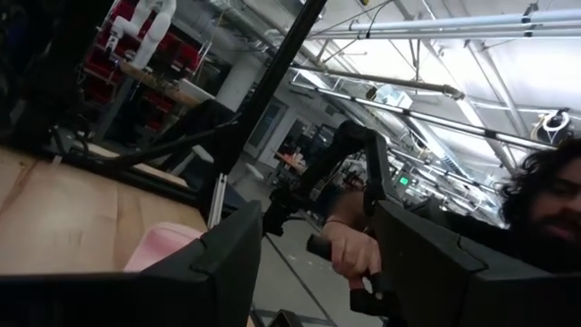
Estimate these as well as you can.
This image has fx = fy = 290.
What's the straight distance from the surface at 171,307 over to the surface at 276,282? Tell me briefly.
About 2.72 m.
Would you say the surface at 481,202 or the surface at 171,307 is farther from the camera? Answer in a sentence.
The surface at 481,202 is the farther one.
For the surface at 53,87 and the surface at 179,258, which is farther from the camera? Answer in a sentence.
The surface at 53,87 is the more distant one.
